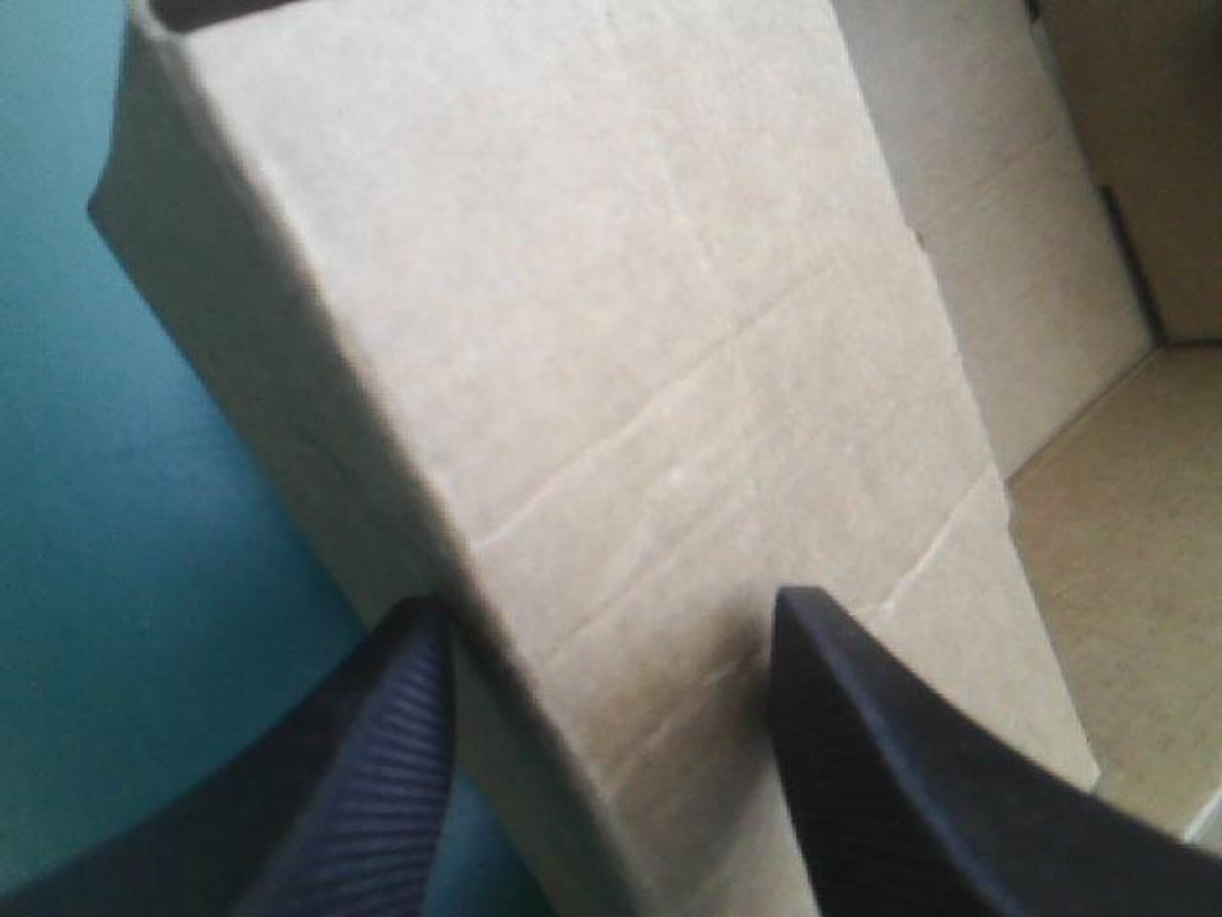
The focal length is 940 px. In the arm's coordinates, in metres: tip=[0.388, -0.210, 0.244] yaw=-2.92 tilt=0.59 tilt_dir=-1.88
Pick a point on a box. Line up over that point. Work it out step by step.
Box: at (631, 287)
Spot straight below the gripper: (615, 659)
Gap right in the image ~ 0.001 m
Gap up in the image ~ 0.047 m
Image right, in the arm's axes = (cos(yaw), sin(yaw)) = (cos(-2.92), sin(-2.92)) = (-0.976, -0.220)
Image up, in the arm's axes = (-sin(yaw), cos(yaw)) = (0.220, -0.976)
Move = gap right * image right + gap up * image up = 0.001 * (-0.976, -0.220) + 0.047 * (0.220, -0.976) = (0.009, -0.046) m
Target = tip + move = (0.388, -0.210) + (0.009, -0.046) = (0.397, -0.256) m
Length of the move = sqrt(0.009**2 + (-0.046)**2) = 0.047 m
Lined up before moving (within 0.02 m)? 0.047 >= 0.02, so no
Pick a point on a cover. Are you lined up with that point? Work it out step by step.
Cover: at (631, 383)
Spot straight below the gripper: (615, 659)
Gap right in the image ~ 0.001 m
Gap up in the image ~ 0.035 m
Image right, in the arm's axes = (cos(yaw), sin(yaw)) = (cos(-2.92), sin(-2.92)) = (-0.976, -0.220)
Image up, in the arm's axes = (-sin(yaw), cos(yaw)) = (0.220, -0.976)
Move = gap right * image right + gap up * image up = 0.001 * (-0.976, -0.220) + 0.035 * (0.220, -0.976) = (0.007, -0.034) m
Target = tip + move = (0.388, -0.210) + (0.007, -0.034) = (0.395, -0.244) m
Length of the move = sqrt(0.007**2 + (-0.034)**2) = 0.035 m
Lined up (within 0.02 m)? 0.035 >= 0.02, so no
